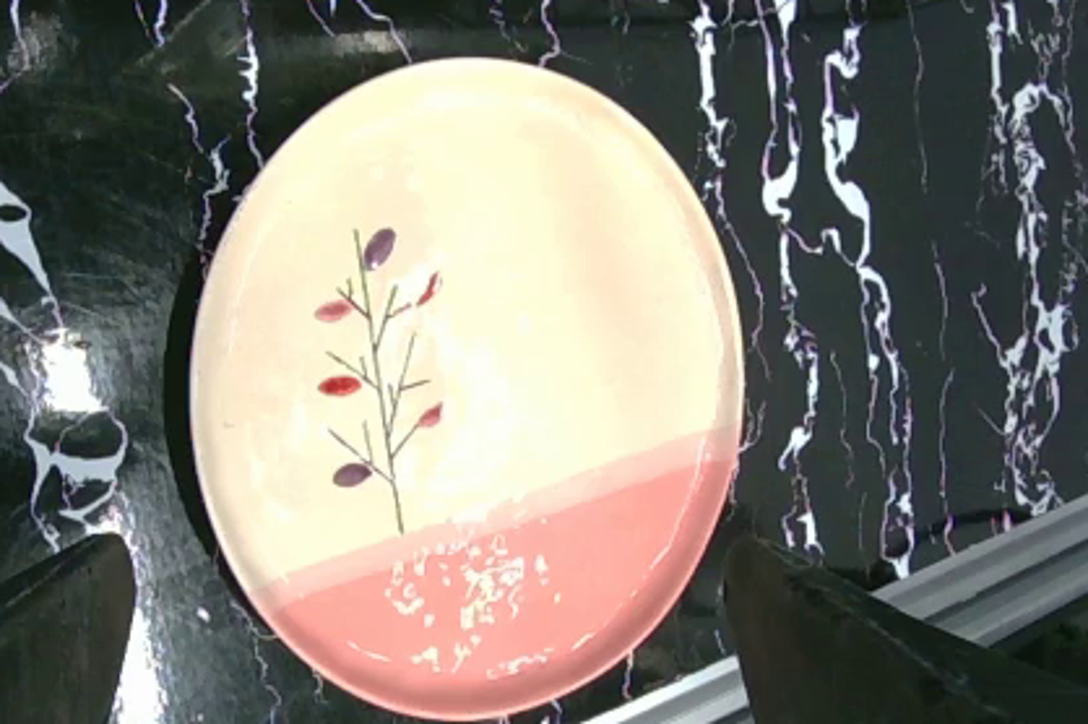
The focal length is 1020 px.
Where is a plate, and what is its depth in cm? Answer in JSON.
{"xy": [464, 352], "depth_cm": 32.4}
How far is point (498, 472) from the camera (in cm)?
33.3
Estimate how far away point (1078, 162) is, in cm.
51.6
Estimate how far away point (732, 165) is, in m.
0.39
